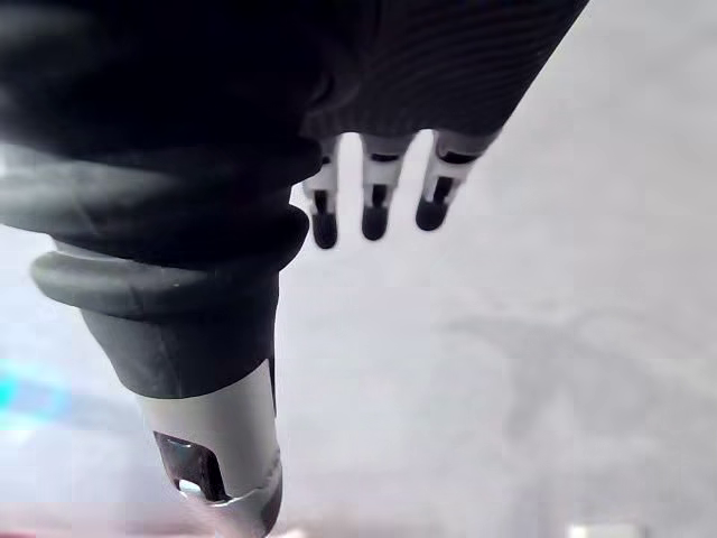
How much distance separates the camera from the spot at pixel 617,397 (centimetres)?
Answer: About 44.2 centimetres.
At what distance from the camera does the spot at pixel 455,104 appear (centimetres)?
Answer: About 7.8 centimetres.
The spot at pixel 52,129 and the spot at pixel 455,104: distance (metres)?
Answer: About 0.075 metres.
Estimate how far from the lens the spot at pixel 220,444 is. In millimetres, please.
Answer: About 92 millimetres.
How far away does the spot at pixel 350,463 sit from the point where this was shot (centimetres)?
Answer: About 33.9 centimetres.
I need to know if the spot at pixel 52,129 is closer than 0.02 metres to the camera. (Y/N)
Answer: N.
